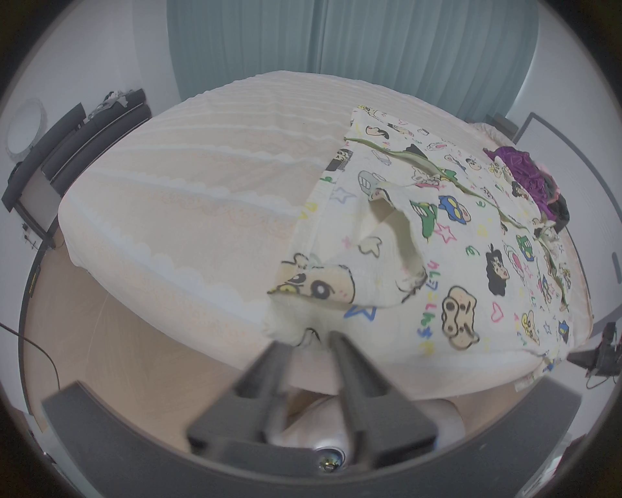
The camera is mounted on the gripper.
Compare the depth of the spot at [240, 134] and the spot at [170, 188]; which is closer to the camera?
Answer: The spot at [170, 188].
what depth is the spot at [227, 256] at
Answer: 10.2 cm.
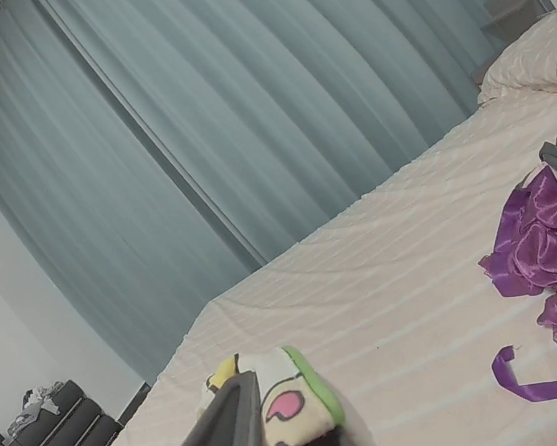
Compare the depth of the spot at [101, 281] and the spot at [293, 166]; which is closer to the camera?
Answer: The spot at [293, 166].
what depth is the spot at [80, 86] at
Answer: 157.5 cm.
